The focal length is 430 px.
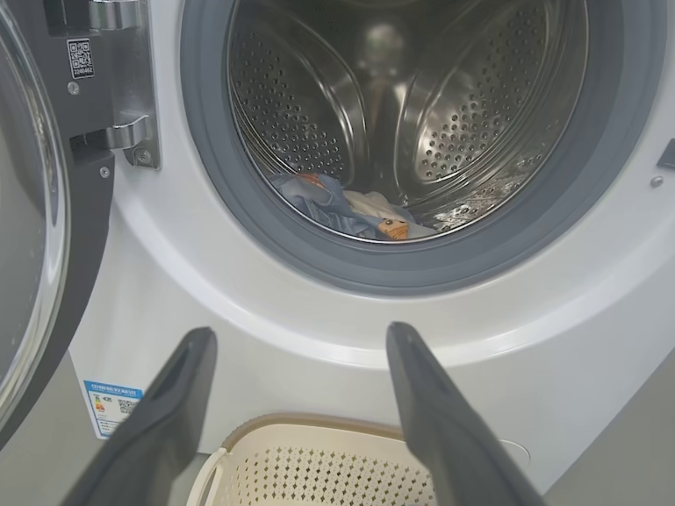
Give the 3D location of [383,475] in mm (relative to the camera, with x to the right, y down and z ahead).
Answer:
(51, 251, 487)

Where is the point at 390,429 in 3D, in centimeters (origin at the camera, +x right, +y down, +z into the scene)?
(5.6, 19.0, 46.7)

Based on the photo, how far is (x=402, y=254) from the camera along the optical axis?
0.396 m

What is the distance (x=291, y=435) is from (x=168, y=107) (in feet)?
1.136

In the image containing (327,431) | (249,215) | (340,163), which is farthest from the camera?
(340,163)

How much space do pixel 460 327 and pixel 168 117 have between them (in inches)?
12.10

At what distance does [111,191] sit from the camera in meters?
0.281

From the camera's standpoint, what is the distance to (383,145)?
0.629 meters

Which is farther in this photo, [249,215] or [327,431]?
[327,431]

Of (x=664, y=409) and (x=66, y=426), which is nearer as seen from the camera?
(x=66, y=426)

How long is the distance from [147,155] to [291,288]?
0.538 ft

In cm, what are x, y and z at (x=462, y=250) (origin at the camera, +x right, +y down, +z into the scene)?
(10.7, -0.2, 38.0)

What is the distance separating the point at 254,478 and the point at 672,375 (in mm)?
774

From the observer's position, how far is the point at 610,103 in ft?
0.991

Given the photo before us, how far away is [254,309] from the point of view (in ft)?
1.318

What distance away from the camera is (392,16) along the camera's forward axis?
0.543 metres

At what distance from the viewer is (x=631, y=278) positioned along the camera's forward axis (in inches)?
14.37

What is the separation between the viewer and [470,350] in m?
0.418

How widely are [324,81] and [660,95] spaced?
385mm

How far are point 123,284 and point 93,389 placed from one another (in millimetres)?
167

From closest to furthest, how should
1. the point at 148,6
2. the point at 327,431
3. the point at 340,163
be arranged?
the point at 148,6 < the point at 327,431 < the point at 340,163

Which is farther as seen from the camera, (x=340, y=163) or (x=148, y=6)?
(x=340, y=163)

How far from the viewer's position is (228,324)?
392 mm
